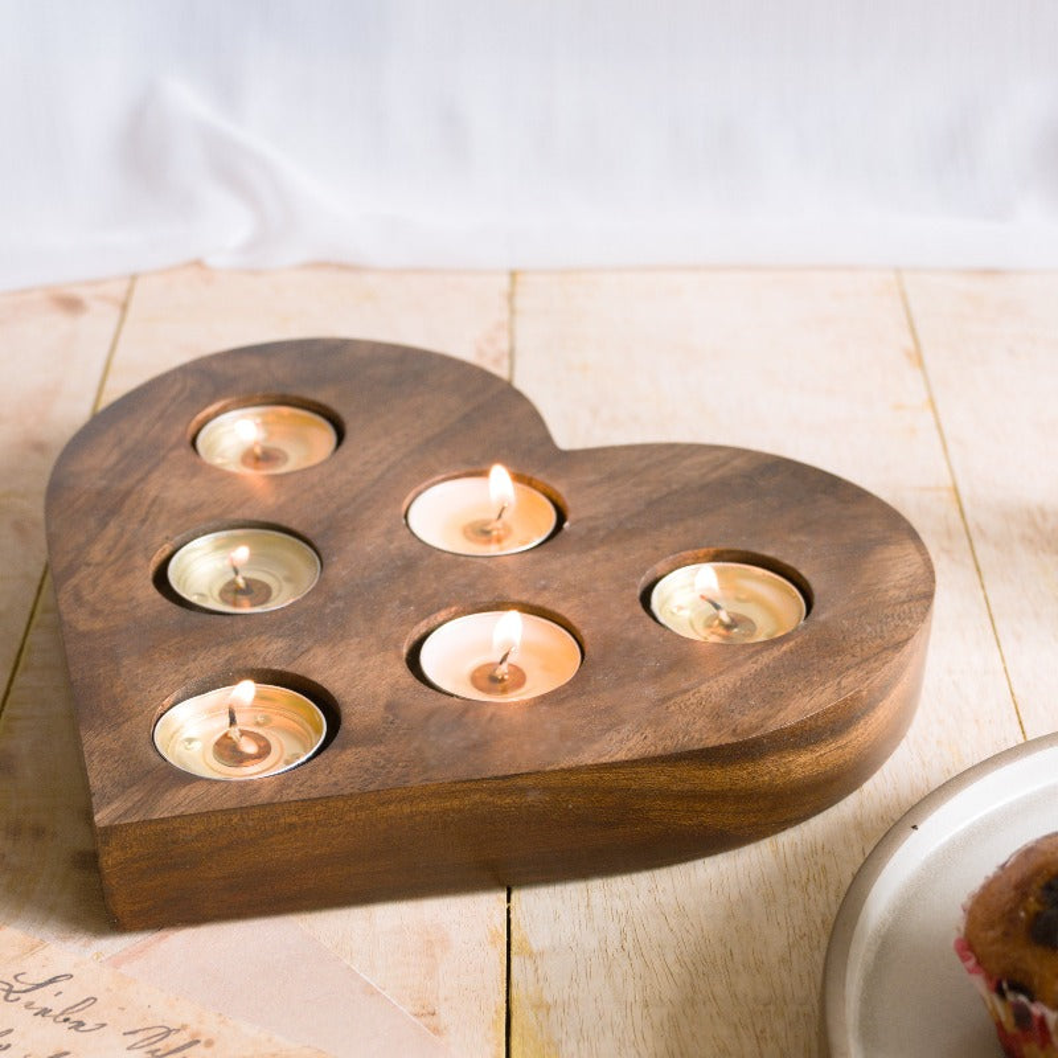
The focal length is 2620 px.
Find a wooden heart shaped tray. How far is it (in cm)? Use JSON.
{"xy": [378, 605], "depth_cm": 61.3}
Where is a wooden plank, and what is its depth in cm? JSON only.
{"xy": [306, 312], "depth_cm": 83.3}
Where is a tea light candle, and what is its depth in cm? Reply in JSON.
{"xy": [241, 732], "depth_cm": 58.8}
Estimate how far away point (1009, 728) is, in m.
0.638
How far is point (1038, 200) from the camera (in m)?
0.892
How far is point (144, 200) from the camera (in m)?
0.891
